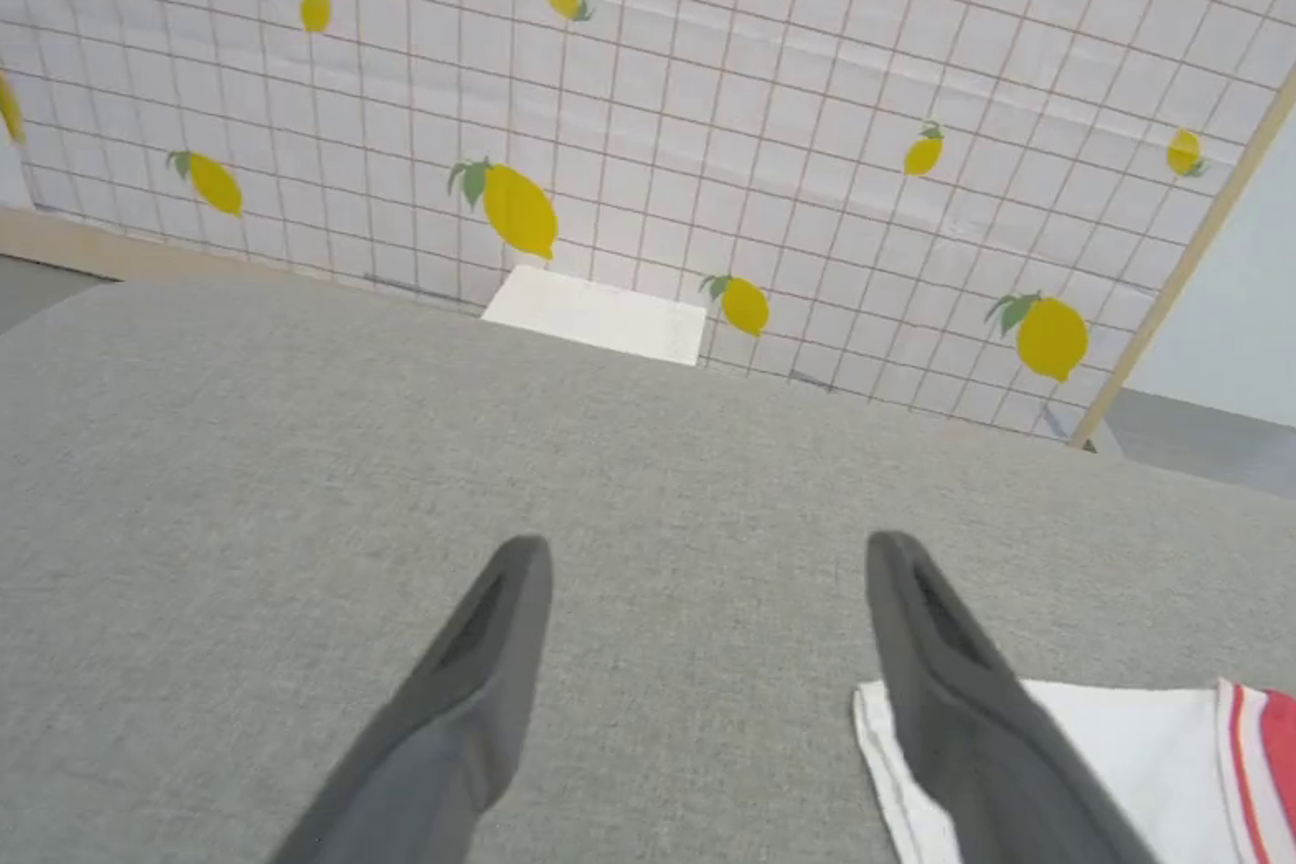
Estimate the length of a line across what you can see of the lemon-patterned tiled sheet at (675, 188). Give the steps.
True span: about 126.2 cm
Endpoints: (32, 188), (1222, 188)
Span in the image = 1222 - 32 = 1190 px
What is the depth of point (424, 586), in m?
0.255
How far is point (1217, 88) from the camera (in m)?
0.706
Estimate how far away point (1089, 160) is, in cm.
75.6
